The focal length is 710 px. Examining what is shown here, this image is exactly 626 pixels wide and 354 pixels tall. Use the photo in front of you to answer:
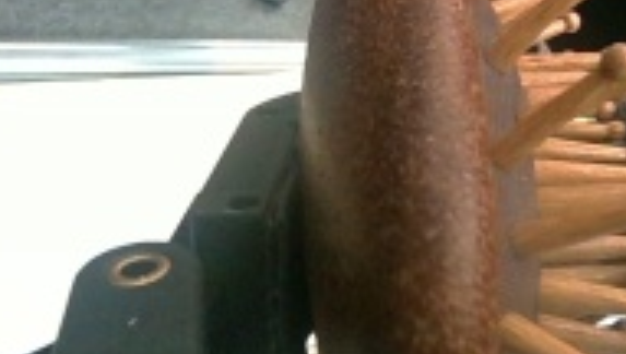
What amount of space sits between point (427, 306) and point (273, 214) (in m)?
0.023

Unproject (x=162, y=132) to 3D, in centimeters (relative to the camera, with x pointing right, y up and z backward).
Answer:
(-7.4, 2.3, -36.9)

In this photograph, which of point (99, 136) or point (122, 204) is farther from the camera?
point (99, 136)

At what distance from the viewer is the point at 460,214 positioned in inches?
2.65

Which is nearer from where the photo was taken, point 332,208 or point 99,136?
point 332,208

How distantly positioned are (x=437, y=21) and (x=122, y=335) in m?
0.043

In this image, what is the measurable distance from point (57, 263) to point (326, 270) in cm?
23.3

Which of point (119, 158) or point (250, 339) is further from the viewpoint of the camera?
point (119, 158)

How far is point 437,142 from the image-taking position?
6.9cm

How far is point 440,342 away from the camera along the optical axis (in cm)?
6.6

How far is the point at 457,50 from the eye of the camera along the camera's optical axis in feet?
0.238

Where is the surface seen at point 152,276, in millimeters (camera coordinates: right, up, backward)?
(-16, -10, -75)

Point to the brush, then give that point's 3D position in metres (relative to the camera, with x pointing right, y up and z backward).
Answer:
[424, 227], at (0.011, -0.005, -0.067)

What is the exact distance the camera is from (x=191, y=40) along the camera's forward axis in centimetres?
136.6

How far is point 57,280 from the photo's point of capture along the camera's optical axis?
0.282 metres

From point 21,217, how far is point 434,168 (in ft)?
0.862

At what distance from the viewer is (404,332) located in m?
0.067

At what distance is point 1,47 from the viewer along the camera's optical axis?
3.898 feet
